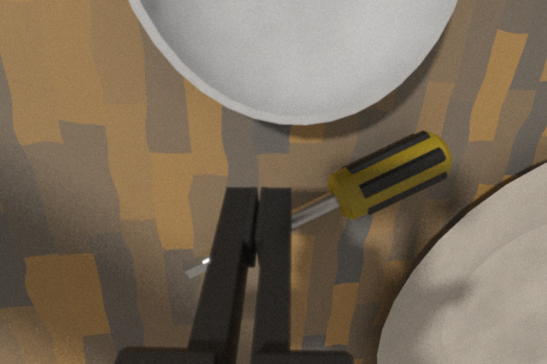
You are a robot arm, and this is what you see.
Q1. Does pixel x=485, y=281 lie on the left-hand or right-hand side of the gripper?
A1. right

Q2. How far from the camera would you say the plate at x=514, y=276 is?
A2. 191mm

Q3. Do I correct left or right to get aligned with the screwdriver?
A3. right

